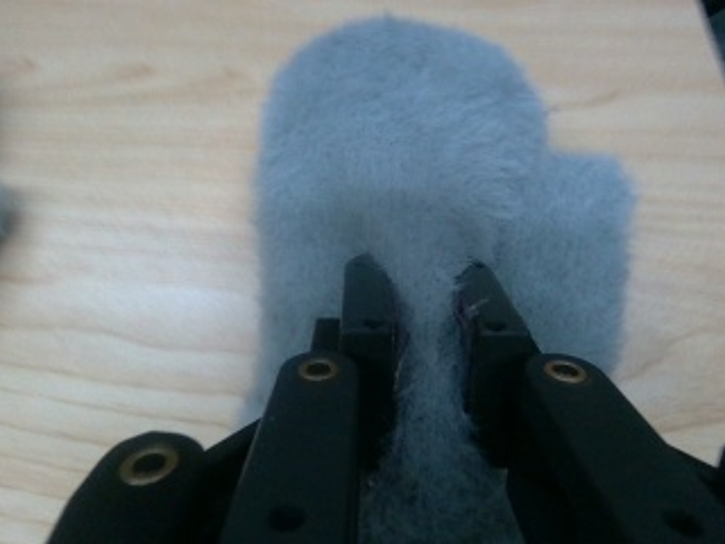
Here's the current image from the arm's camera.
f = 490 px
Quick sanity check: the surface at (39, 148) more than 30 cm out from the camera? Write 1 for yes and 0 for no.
0
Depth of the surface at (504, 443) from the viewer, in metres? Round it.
0.08 m
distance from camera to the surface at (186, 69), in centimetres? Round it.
20 cm
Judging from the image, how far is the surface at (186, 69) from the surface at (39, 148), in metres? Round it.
0.06 m
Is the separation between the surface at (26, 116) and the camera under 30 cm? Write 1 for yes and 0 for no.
1
